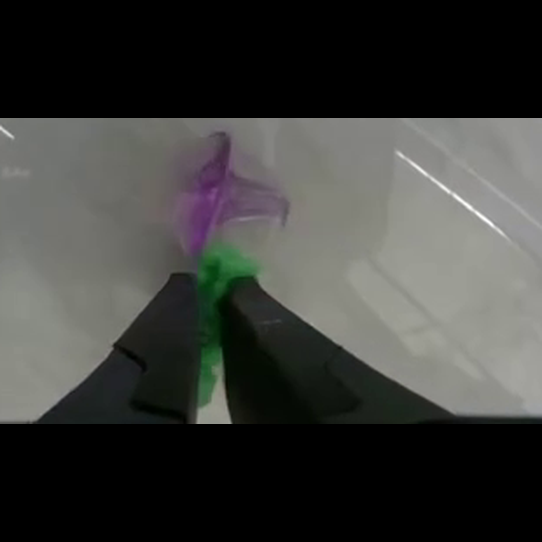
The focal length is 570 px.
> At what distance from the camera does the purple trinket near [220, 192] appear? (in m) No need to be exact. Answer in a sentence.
The camera sees the purple trinket near [220, 192] at a depth of 0.11 m.
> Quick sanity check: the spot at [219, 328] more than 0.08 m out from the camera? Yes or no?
Yes.
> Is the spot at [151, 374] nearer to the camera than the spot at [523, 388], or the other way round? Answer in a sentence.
When the spot at [523, 388] and the spot at [151, 374] are compared by distance to the camera, the closer is the spot at [151, 374].
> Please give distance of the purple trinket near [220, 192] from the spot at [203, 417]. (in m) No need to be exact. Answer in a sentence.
The Euclidean distance from the purple trinket near [220, 192] to the spot at [203, 417] measures 0.05 m.
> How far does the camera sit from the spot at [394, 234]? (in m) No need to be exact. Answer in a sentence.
Measured from the camera, the spot at [394, 234] is 0.13 m away.
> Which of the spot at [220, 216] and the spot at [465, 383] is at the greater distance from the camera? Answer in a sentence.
Comparing how far the spot at [220, 216] and the spot at [465, 383] are from the camera, the farther is the spot at [465, 383].
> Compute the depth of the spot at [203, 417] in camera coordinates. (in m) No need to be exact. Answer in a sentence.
The spot at [203, 417] lies at roughly 0.13 m from the camera.
